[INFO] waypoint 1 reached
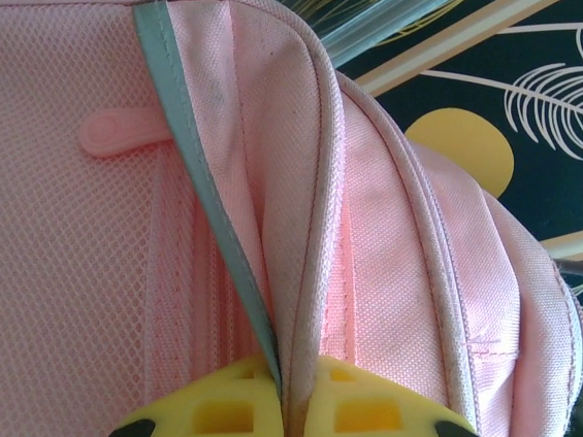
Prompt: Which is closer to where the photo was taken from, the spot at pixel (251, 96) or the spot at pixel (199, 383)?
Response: The spot at pixel (199, 383) is closest.

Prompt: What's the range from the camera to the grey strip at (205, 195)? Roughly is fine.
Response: Its depth is about 90 mm.

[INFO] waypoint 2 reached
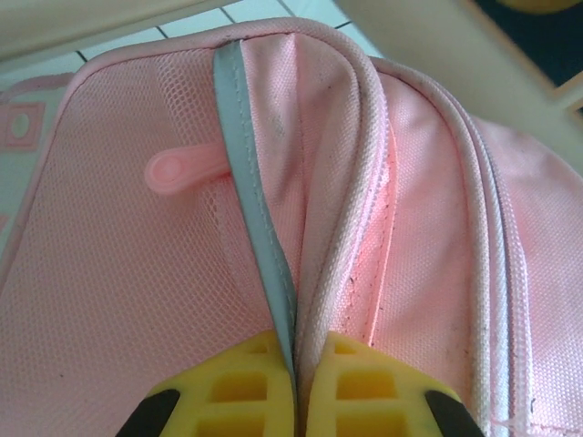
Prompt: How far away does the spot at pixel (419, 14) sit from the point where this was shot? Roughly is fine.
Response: I'd say 577 mm.

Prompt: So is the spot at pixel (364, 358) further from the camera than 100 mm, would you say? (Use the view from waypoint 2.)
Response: no

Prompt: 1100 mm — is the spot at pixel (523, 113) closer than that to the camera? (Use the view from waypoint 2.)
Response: yes

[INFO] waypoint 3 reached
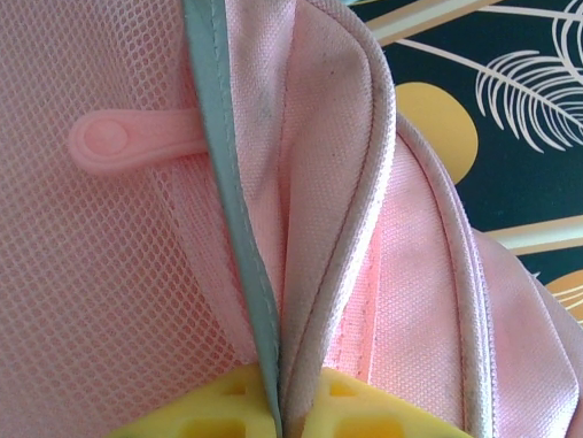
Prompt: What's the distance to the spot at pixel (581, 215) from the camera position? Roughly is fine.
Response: It's about 635 mm away.

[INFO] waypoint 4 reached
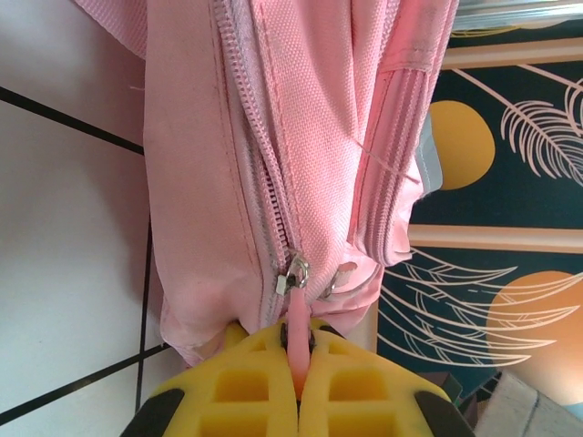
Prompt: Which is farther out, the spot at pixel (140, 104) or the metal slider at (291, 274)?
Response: The spot at pixel (140, 104) sits farther back.

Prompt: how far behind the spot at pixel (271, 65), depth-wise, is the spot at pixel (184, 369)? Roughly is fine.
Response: The spot at pixel (184, 369) is 123 mm farther back.

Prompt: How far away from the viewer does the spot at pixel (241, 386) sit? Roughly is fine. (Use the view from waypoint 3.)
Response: It's roughly 80 mm from the lens.

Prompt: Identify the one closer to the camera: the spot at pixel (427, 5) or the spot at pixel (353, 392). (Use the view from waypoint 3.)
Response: The closer one is the spot at pixel (353, 392).

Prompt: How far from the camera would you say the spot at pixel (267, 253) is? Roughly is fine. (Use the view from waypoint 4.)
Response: 103 mm.

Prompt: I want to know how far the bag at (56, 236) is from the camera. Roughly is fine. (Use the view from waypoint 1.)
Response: I'd say 99 mm.

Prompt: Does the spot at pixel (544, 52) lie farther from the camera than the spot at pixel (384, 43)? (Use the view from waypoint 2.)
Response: no

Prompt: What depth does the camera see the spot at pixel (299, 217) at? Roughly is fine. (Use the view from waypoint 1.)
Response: About 87 mm from the camera.

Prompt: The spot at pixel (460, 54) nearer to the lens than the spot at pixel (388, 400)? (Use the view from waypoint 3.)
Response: no

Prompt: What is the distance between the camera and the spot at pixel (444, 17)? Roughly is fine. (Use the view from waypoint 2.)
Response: 557 mm, roughly.

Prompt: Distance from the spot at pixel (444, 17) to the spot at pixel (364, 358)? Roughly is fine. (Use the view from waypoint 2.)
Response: Estimated: 634 mm.

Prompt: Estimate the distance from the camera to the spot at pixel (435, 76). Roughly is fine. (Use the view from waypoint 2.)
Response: Approximately 608 mm.

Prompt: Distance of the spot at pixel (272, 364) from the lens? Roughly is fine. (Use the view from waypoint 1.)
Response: 81 mm from the camera.

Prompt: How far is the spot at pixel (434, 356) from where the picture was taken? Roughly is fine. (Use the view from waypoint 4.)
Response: The depth is 682 mm.

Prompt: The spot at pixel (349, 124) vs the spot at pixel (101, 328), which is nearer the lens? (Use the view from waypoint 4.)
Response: The spot at pixel (349, 124), I think.

